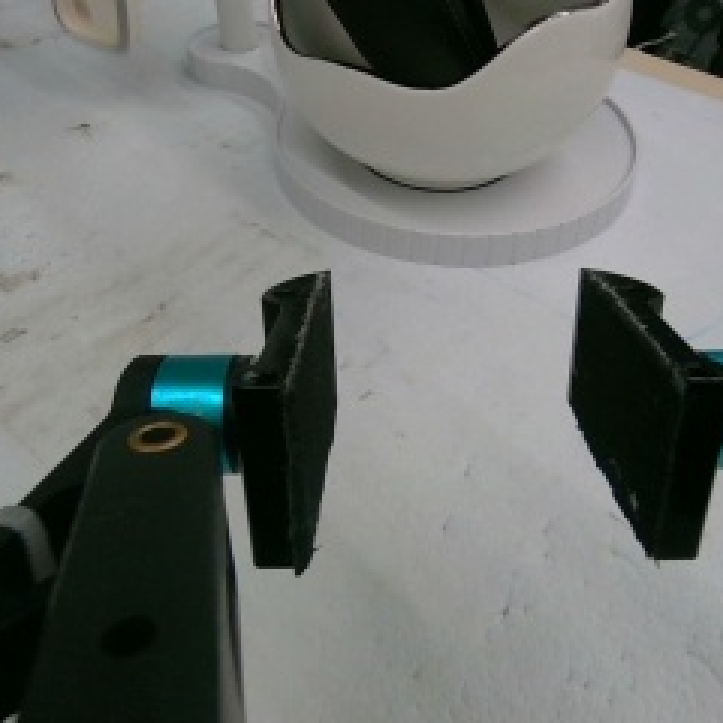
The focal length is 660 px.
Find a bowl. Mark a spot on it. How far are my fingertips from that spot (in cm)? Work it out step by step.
Where the fingertips would meet: pixel (454, 399), depth ≈ 11.2 cm
Bowl: pixel (444, 140), depth ≈ 22.9 cm
Ahead = object depth - fingertip depth = 22.9 - 11.2 = 11.7 cm
Right of the fingertips ≈ 0.6 cm
Down from the fingertips ≈ -8.4 cm
Distance = sqrt(ahead^2 + right^2 + down^2) = sqrt(11.7^2 + 0.6^2 + (-8.4)^2) = 14.4 cm
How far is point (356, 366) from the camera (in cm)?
22.3
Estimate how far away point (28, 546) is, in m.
0.070
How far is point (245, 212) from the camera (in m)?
0.279
